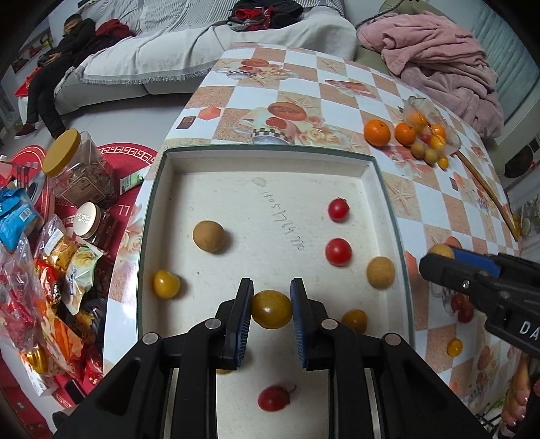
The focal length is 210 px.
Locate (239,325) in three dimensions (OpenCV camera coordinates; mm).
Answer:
(-14, 40, 80)

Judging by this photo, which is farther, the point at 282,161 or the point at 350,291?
the point at 282,161

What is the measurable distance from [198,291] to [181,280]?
0.018 metres

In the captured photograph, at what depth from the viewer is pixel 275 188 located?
196 mm

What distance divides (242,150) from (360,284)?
0.162m

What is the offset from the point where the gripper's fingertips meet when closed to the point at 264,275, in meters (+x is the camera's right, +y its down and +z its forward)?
(-0.006, 0.001, 0.034)

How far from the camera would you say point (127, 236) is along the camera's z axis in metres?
0.167

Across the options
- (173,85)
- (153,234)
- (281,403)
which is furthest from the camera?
(173,85)

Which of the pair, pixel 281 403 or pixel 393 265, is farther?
pixel 393 265

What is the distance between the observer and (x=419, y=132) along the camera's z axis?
0.257 m

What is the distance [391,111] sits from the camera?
0.293 meters

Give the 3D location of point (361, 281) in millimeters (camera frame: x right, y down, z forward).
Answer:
(81, 46, 172)

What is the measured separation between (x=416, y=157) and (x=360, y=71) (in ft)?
0.835

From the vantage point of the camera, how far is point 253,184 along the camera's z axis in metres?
0.196

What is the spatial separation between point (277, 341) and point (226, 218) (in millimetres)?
112

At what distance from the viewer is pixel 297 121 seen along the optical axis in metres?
0.244

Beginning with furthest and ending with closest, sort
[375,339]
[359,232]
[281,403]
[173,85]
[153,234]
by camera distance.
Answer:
[173,85] > [359,232] > [153,234] > [281,403] > [375,339]

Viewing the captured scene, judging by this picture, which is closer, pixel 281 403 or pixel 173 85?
pixel 281 403

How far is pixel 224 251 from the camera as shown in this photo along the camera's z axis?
16.8 cm

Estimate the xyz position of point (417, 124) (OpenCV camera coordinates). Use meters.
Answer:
(0.250, -0.182, 0.258)

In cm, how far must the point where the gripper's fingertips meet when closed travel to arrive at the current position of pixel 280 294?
1.8

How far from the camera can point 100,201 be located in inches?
13.10

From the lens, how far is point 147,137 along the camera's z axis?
89.8 cm

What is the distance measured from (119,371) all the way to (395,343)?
0.334ft

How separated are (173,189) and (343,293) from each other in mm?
184

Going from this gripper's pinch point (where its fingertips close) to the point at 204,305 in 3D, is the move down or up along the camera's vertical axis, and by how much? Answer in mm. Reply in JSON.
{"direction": "down", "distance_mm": 24}

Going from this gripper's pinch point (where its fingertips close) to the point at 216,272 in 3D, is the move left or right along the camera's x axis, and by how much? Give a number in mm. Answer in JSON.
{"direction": "left", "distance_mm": 44}
